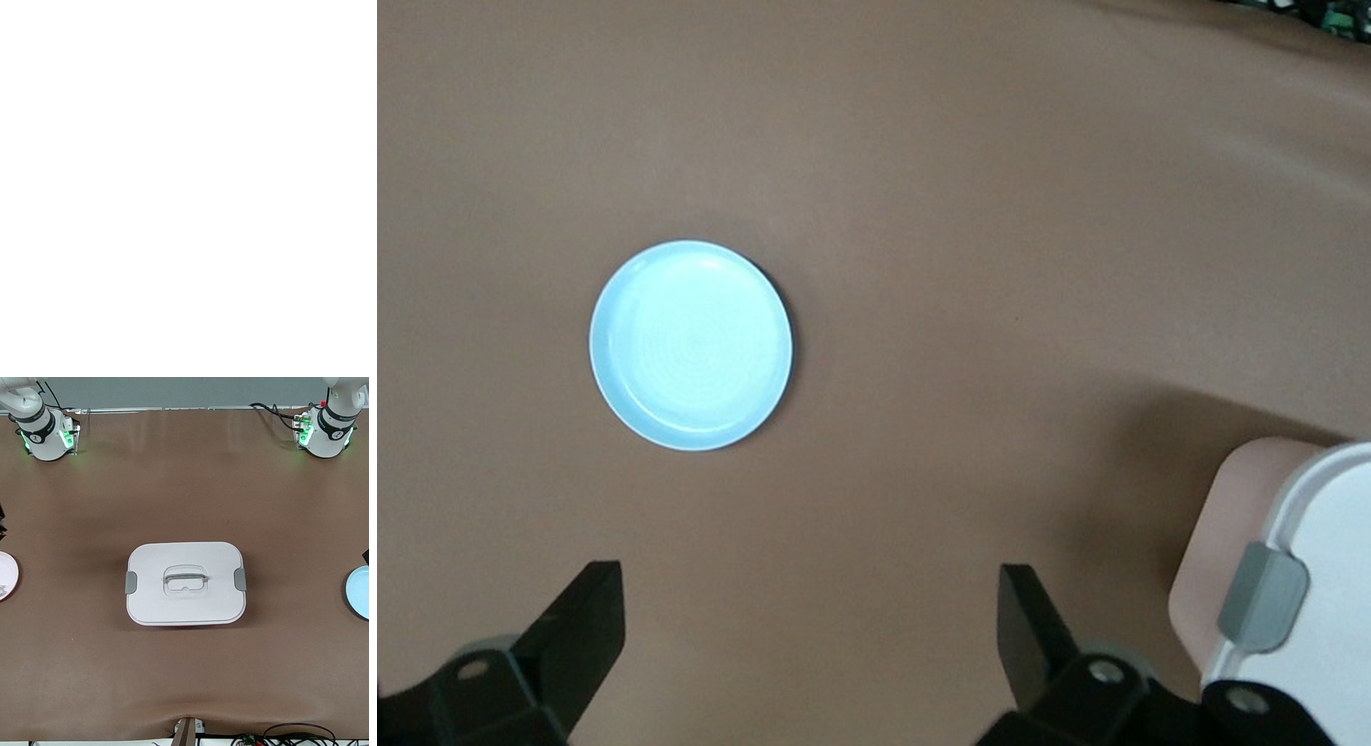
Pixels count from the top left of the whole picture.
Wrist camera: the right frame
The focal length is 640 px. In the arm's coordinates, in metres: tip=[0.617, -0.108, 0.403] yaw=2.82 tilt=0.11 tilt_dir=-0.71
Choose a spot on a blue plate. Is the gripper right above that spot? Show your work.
Blue plate: at (693, 370)
Going straight down, the gripper lands at: (886, 407)
Error right in the image ≈ -0.173 m
Error up in the image ≈ 0.034 m
Image right, in the arm's axes = (cos(yaw), sin(yaw)) = (cos(2.82), sin(2.82)) = (-0.949, 0.316)
Image up, in the arm's axes = (-sin(yaw), cos(yaw)) = (-0.316, -0.949)
Move = error right · image right + error up · image up = -0.173 · (-0.949, 0.316) + 0.034 · (-0.316, -0.949) = (0.153, -0.087) m
New position = tip + move = (0.617, -0.108) + (0.153, -0.087) = (0.770, -0.195) m
Length of the move = √(0.153² + (-0.087)²) = 0.176 m
Lined up (within 0.02 m)? 0.176 ≥ 0.02, so no
